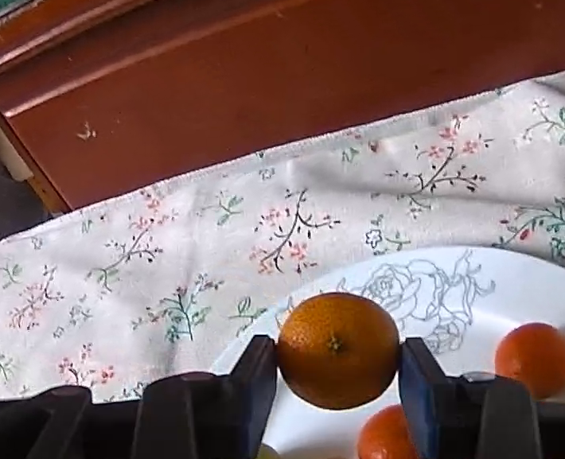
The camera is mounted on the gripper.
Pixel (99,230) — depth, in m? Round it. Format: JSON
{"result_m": 0.42}
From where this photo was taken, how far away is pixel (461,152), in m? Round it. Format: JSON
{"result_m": 0.33}
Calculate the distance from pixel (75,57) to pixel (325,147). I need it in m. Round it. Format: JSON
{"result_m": 0.17}
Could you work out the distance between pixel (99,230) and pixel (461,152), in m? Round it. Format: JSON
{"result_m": 0.26}
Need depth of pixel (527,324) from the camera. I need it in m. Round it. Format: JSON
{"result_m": 0.20}
